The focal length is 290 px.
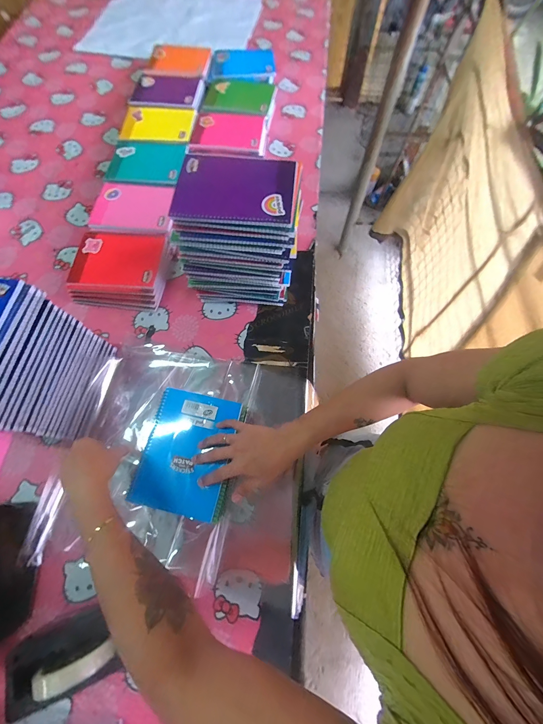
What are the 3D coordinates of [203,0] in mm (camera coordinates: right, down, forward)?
(-270, -1444, 1146)

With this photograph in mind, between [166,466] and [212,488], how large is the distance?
8.9 cm

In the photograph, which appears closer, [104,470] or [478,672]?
[478,672]

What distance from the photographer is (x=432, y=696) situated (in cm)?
16.6

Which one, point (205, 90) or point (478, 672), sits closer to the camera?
point (478, 672)

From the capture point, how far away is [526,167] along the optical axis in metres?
0.797

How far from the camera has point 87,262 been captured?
0.672m

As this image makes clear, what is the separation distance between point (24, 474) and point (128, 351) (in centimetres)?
29.7

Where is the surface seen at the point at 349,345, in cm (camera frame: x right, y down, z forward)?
(44.9, -9.3, 165.0)

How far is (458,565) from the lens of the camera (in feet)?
0.627

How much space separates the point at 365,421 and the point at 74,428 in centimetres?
52.6

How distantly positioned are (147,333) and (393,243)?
66.84 inches

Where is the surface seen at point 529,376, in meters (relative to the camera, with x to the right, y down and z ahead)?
(0.207, 0.012, 0.230)

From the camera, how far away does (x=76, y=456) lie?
0.403 m

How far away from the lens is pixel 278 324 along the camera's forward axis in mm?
658

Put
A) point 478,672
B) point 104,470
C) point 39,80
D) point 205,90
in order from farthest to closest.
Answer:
point 39,80 > point 205,90 > point 104,470 > point 478,672

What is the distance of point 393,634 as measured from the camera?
7.84 inches

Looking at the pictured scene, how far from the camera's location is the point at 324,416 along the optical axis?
460 mm

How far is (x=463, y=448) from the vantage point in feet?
0.770

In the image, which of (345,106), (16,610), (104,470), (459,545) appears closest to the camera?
(459,545)

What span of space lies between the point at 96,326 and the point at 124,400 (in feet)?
0.637

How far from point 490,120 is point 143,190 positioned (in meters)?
1.245

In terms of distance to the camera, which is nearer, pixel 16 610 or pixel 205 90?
pixel 16 610
